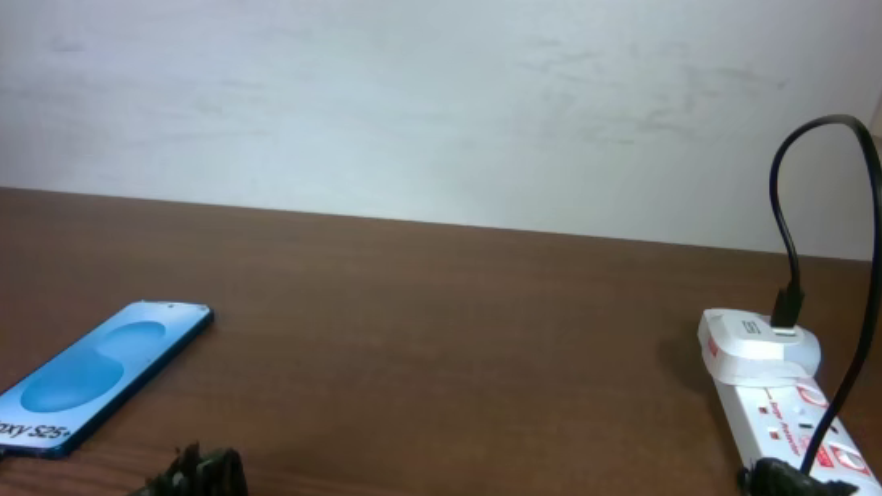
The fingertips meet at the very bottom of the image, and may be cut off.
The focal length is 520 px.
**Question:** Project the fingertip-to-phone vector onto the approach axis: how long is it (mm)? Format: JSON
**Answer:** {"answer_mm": 186}

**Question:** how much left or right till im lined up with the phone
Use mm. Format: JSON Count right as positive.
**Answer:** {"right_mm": -281}

